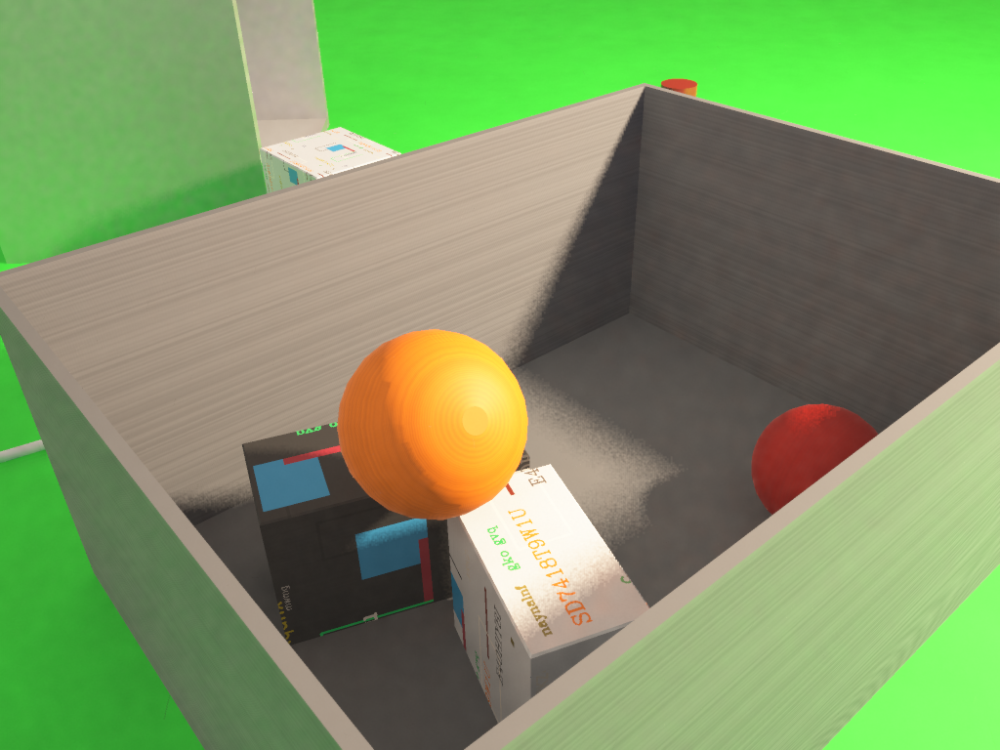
Question: Is the box near (533, 588) more than 20 cm from where the picture was taken?
A) Yes
B) No
Answer: A

Question: Check whether the distance from the camera to point (47, 79) is below 100 cm.
A) No
B) Yes
Answer: B

Question: Depth of point (45, 345) from the viewer?
A) 31 cm
B) 20 cm
Answer: A

